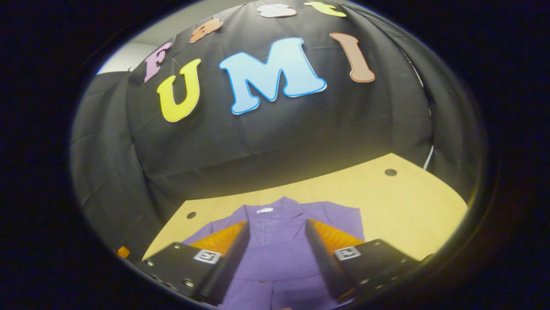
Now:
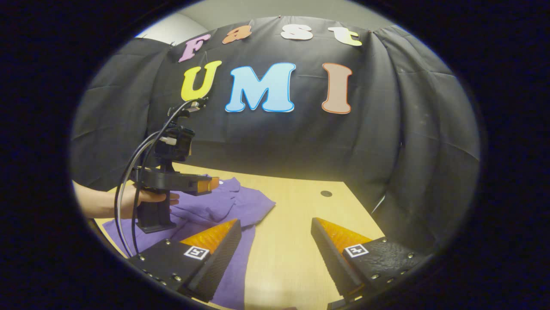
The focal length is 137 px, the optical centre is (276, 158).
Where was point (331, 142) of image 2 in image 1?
[373, 116]
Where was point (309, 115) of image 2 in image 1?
[339, 91]
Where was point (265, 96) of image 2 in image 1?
[283, 79]
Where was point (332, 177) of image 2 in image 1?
[382, 152]
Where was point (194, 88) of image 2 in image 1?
[177, 101]
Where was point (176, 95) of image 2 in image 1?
[158, 119]
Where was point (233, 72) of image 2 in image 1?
[222, 65]
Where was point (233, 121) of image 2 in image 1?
[250, 124]
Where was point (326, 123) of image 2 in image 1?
[360, 95]
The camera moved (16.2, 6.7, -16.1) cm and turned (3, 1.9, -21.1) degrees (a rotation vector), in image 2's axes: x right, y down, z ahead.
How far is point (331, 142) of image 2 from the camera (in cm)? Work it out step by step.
Same point in image 1: (373, 116)
Lens distortion: too large to triangulate
Depth ~ 62.6 cm
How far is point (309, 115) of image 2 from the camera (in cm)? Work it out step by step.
Same point in image 1: (339, 91)
Lens distortion: too large to triangulate
Depth ~ 59.8 cm
